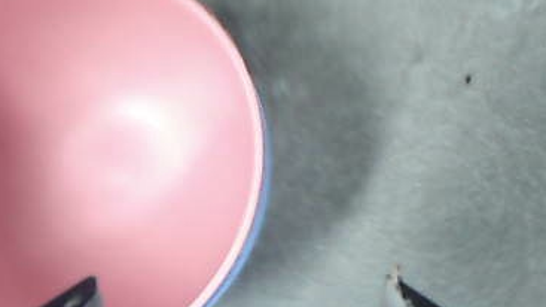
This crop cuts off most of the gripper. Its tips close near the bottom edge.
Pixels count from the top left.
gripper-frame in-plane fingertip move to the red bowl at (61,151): 8.4 centimeters to the left, then 3.5 centimeters down.
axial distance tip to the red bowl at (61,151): 18.0 centimeters.
